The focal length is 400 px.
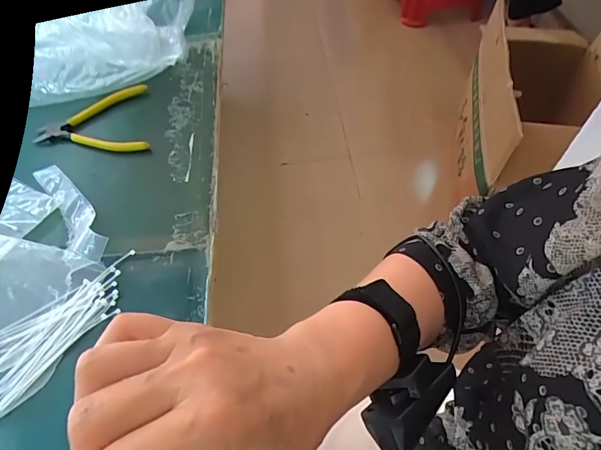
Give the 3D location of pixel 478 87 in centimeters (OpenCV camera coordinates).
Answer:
(49.7, -38.5, 113.0)

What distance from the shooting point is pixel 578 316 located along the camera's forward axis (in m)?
0.226

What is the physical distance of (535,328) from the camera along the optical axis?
27.4 centimetres

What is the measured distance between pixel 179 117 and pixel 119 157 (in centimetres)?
9.3

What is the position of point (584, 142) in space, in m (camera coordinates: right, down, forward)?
(0.450, -0.130, 0.640)

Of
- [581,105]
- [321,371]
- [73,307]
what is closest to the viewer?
[321,371]

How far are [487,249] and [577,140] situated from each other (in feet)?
1.591

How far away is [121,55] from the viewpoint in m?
0.554

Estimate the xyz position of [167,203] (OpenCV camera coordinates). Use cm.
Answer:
(-15.0, -2.4, 45.7)

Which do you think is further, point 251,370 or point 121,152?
point 121,152

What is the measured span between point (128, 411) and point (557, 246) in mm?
231

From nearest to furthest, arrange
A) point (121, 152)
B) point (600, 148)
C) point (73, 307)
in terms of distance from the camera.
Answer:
point (73, 307) < point (121, 152) < point (600, 148)

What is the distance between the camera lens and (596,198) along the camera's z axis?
0.210 meters

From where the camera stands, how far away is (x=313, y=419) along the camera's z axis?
0.191 m

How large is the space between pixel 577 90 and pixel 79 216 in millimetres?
1406

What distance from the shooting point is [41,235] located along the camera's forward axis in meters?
0.430

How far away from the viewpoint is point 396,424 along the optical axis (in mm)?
240

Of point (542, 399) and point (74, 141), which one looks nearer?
point (542, 399)

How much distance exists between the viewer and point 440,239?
322 millimetres

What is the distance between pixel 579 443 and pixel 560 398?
2.1 centimetres

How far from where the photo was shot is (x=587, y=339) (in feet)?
0.707

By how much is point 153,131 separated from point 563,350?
19.50 inches
